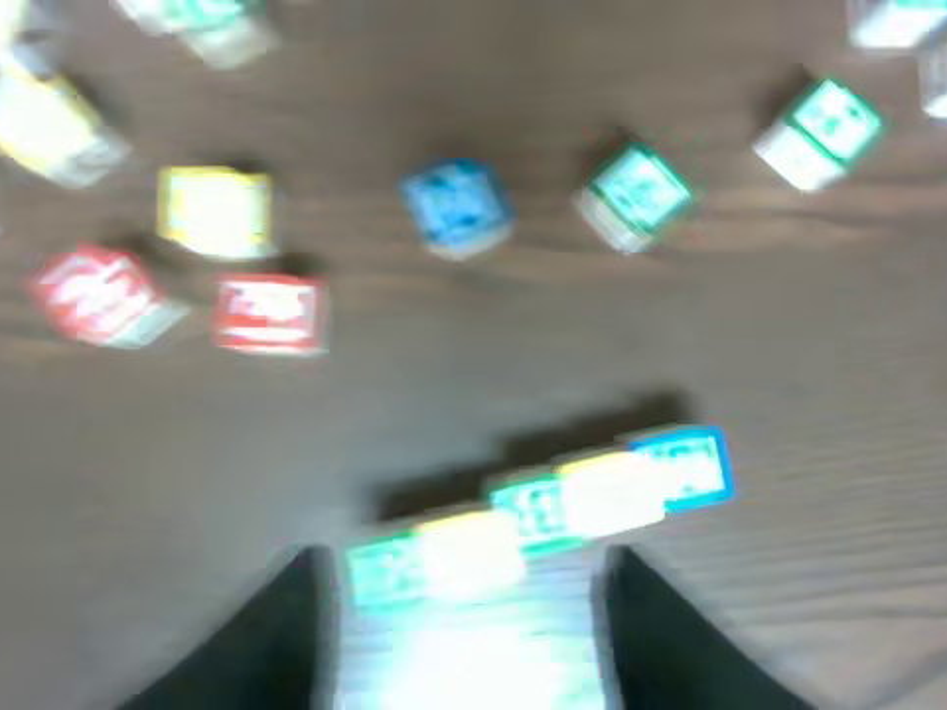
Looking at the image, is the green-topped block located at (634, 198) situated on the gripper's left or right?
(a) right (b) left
(a) right
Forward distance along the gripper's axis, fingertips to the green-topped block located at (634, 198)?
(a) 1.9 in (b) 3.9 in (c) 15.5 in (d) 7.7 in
(d) 7.7 in
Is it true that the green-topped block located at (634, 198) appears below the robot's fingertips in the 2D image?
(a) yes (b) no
(b) no
